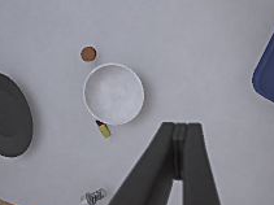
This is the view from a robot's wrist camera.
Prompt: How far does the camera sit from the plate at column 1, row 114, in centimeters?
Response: 43.7cm.

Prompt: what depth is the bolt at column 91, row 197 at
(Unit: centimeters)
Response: 44.7cm.

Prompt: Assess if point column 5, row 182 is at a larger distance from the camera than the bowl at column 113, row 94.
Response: Yes.

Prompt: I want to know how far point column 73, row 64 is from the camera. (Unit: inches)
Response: 15.6in.

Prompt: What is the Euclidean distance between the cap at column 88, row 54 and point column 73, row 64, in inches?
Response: 1.6in.

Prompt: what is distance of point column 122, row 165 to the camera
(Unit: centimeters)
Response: 44.2cm.

